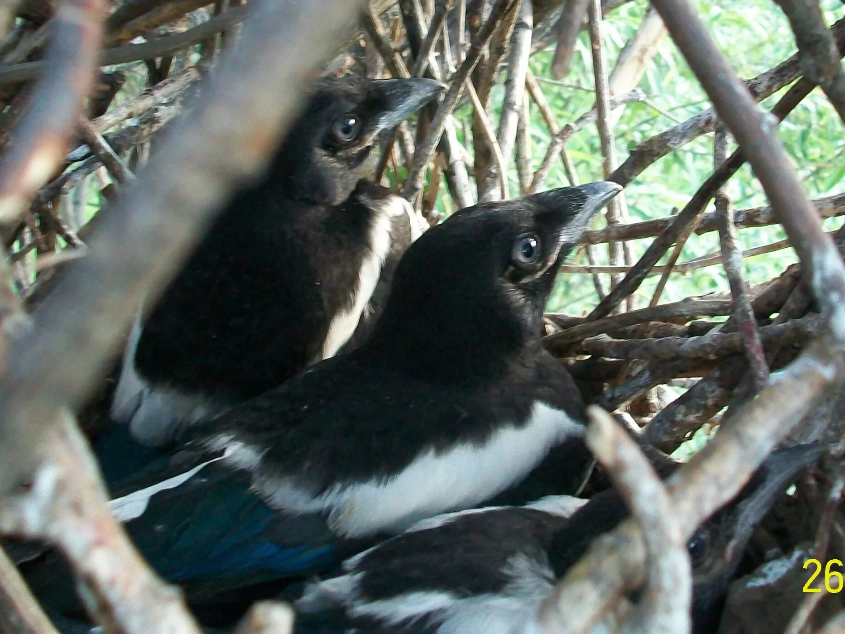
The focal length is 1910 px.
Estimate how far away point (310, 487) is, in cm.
48.1
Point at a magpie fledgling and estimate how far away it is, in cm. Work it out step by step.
Location: (386, 418)
Endpoints: (48, 602), (619, 190)
Span in pixels = √((619 − 48)² + (602 − 190)²) = 704 px
Actual span ≈ 18.5 cm
Depth = focal length × actual span ÷ span in pixels = 1910 × 18.5 ÷ 704 = 50.2 cm
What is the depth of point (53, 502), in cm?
31.6
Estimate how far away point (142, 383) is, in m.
0.550
